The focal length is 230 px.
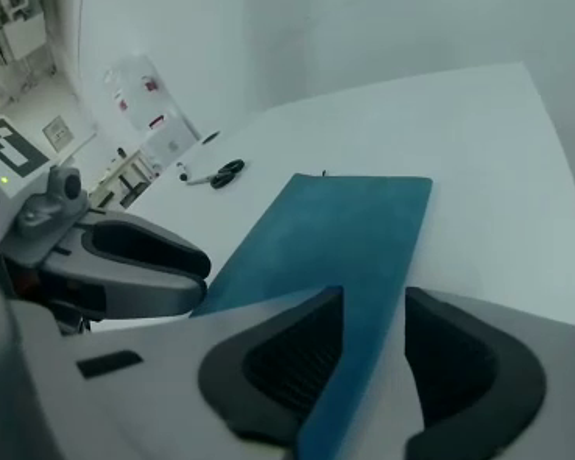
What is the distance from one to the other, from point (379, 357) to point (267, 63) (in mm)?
904

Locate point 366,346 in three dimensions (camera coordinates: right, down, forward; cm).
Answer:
(4.0, 6.8, 12.7)

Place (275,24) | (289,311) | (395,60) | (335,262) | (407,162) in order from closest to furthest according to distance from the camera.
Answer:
1. (289,311)
2. (335,262)
3. (407,162)
4. (395,60)
5. (275,24)

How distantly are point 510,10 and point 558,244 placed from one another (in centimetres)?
53.5

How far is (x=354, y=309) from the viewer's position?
0.148 meters

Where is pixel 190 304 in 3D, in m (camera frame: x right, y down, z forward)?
(-0.067, 0.052, 0.169)

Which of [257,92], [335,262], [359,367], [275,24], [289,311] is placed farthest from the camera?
[257,92]

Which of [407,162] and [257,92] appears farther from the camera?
[257,92]

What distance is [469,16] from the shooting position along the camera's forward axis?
0.257 meters

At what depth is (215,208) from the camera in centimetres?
35.2

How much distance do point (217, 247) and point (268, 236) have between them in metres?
0.078

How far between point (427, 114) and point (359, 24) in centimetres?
43.3

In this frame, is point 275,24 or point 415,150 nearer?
point 415,150

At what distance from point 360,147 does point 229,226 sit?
0.183m

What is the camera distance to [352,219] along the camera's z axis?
19.1 cm

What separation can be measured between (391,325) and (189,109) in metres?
1.603

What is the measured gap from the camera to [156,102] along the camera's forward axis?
1374 millimetres

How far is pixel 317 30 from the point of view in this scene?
1.699 feet

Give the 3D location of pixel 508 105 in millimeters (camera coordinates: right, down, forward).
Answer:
(235, -128, 154)

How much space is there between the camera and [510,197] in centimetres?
11.5

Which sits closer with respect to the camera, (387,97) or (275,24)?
(387,97)

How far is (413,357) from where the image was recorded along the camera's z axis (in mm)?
92

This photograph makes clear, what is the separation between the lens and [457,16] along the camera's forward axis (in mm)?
275
